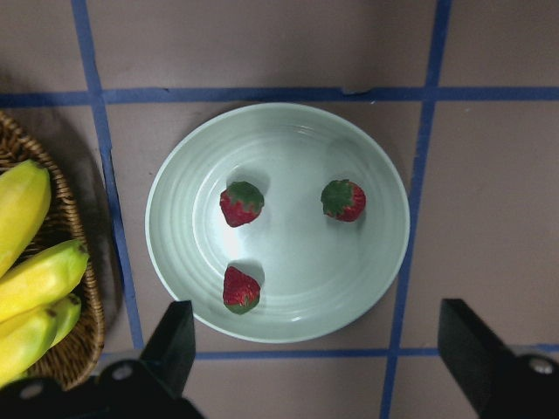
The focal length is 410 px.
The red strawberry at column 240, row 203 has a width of 3.1 cm.
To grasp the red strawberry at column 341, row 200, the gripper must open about 3.2 cm.
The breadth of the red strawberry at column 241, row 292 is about 2.9 cm.
